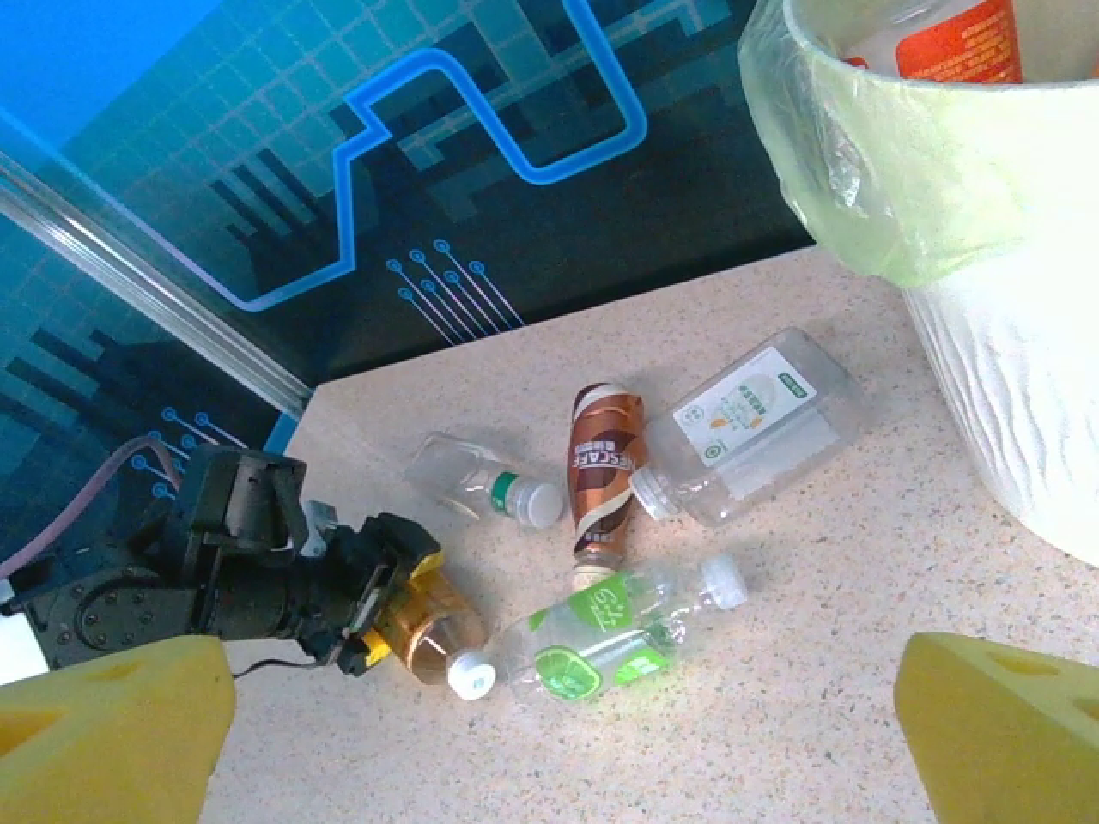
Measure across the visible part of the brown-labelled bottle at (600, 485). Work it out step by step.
True size ≈ 4.6 cm
Endpoints: (569, 485), (629, 485)
Apparent size = 629 - 569 = 60 px
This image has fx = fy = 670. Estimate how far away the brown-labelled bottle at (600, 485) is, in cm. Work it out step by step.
Distance = focal length * true size / apparent size = 670 * 4.6 / 60 = 51.4 cm
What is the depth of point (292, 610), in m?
0.447
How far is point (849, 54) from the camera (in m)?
0.260
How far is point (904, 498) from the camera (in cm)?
41.8
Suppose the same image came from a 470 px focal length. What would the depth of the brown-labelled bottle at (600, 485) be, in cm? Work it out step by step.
Distance = focal length * true size / apparent size = 470 * 4.6 / 60 = 36.0 cm
